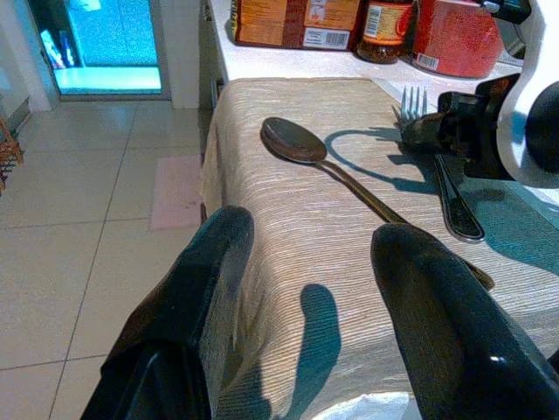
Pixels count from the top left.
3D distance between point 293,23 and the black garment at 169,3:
not in frame
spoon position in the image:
297,144
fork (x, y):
441,178
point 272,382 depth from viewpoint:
155 mm
